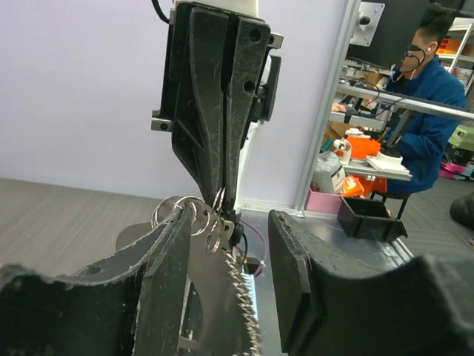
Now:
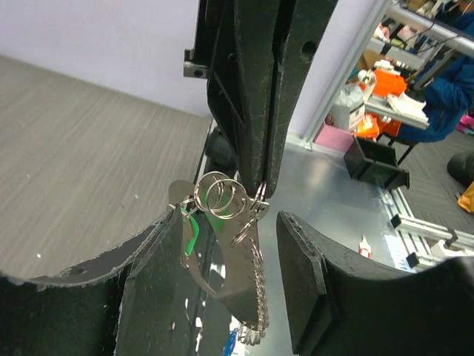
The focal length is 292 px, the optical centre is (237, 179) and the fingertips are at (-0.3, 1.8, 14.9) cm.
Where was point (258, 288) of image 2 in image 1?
[249, 325]
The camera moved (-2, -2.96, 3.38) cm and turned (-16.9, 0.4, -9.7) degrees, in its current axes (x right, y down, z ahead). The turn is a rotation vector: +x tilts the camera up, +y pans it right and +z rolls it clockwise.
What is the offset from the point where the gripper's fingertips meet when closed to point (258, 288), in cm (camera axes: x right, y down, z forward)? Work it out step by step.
Match in image 1: (249, 325)
Lens distortion: small
With the camera's turn undone = (249, 325) rotated by (16.9, -0.4, 9.7) degrees = (230, 229)
Shift in y = 229 - 288 = -59 px
Pixels from centre = 229 - 179 = 50 px
Depth = (focal length * move down - pixels from centre * move ahead) / shift = (292 * (-2.96) - 50 * 3.38) / (-59) = (-864.32 - 169) / (-59) = -1033.32 / (-59) = 17.5 cm
Right of the camera = (x - centre x) * depth / focal length = (258 - 237) * 17.5 / 292 = 1.3 cm
Down from the camera = (y - centre y) * depth / focal length = (288 - 179) * 17.5 / 292 = 6.5 cm
From the fingertips = (right, down, depth) - fingertips = (1.3, 6.5, 17.5) - (-0.3, 1.8, 14.9) = (1.6, 4.7, 2.6) cm
Between the fingers? no
